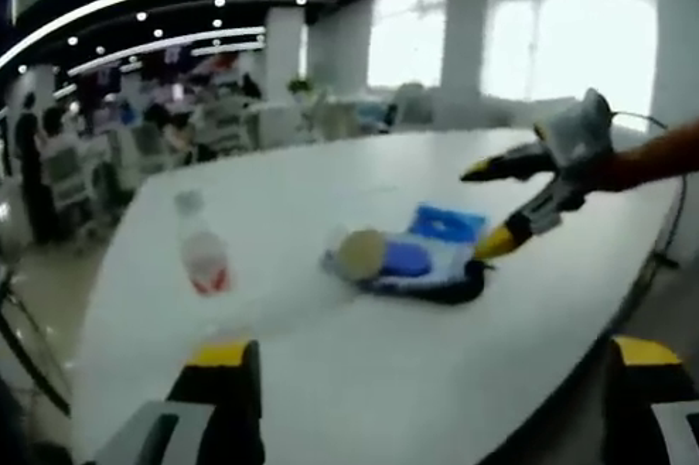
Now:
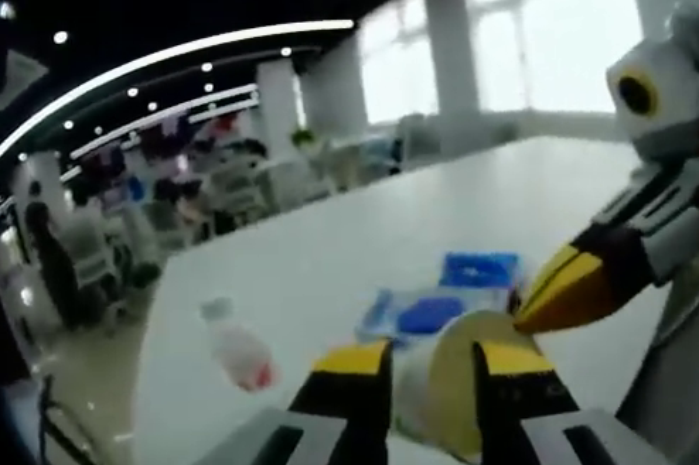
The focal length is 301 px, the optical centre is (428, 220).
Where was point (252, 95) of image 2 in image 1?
[258, 38]
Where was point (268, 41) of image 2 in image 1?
out of view
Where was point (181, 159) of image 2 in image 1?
[177, 88]
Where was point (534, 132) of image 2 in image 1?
[528, 123]
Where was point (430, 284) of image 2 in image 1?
[398, 230]
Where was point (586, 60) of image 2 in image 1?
[593, 64]
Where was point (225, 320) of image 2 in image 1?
[196, 216]
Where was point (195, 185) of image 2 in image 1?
[186, 116]
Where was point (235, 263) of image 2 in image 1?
[212, 188]
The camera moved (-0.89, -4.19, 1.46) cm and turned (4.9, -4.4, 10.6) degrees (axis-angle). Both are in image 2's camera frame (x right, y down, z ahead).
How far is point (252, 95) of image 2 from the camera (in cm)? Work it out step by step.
Match in image 1: (258, 38)
Lens distortion: too large to triangulate
Estimated depth: about 484.7 cm
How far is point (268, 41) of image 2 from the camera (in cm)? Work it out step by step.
Match in image 1: out of view, so can't triangulate
Estimated depth: about 401.3 cm
